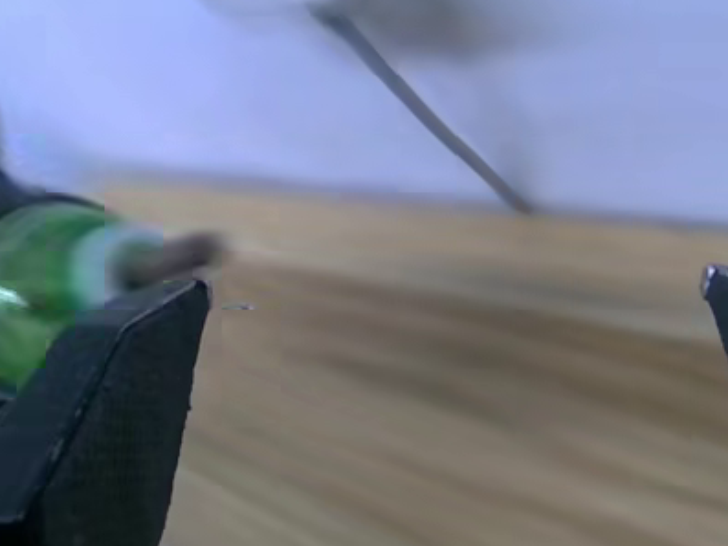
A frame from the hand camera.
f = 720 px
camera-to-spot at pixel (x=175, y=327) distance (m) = 0.09
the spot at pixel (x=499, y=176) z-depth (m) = 0.38
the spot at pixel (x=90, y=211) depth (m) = 0.22
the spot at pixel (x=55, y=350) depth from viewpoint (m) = 0.08
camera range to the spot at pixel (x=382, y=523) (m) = 0.36
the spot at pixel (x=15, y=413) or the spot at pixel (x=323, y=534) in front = spot at pixel (x=15, y=413)
